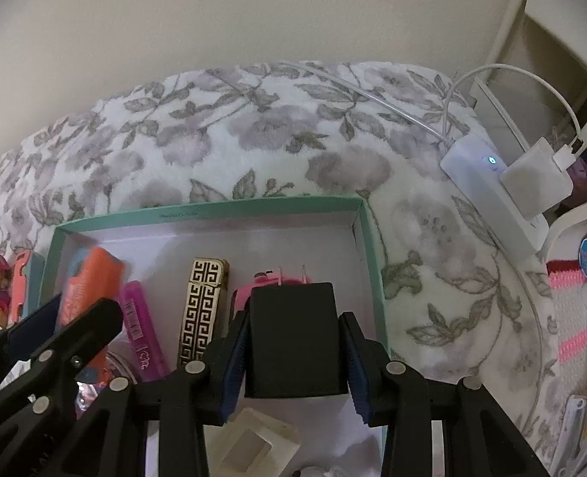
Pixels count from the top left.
By my estimate, the black plug adapter at x=294, y=341 is 9.9 cm from the camera.
The image puts the charger at x=509, y=187 at a depth of 15.1 cm.
The gold patterned lighter at x=202, y=311 and the pink lighter at x=138, y=324 are 4.6 cm apart.
The camera sees the gold patterned lighter at x=202, y=311 at a depth of 13.3 cm.
Of the spot at pixel x=425, y=132 and the spot at pixel x=327, y=441, the camera is closer to the spot at pixel x=327, y=441.
Between the pink lighter at x=138, y=324 and the spot at pixel x=110, y=294, the more distant from the lens is the pink lighter at x=138, y=324.
Between the spot at pixel x=264, y=280 and the spot at pixel x=99, y=150, the one more in the foreground is the spot at pixel x=264, y=280.
